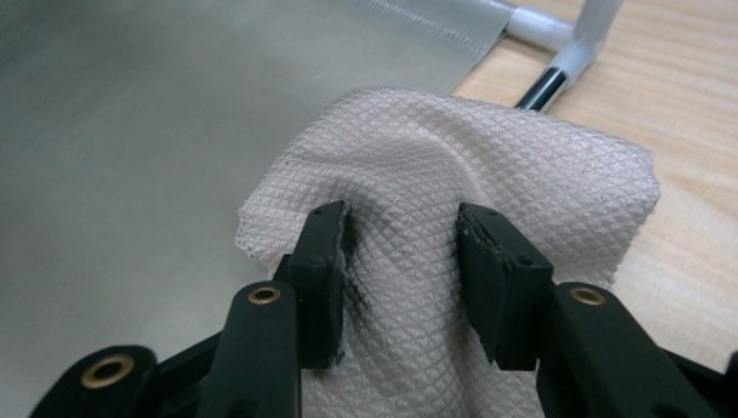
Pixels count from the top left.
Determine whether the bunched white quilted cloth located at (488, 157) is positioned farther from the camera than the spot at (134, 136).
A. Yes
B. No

B

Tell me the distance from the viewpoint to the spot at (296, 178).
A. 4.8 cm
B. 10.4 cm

B

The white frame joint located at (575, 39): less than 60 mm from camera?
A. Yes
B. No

B

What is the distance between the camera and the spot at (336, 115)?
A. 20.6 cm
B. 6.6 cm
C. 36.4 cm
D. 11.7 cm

D

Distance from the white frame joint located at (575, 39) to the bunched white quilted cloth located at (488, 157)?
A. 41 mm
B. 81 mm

B

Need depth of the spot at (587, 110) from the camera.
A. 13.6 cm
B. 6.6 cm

A

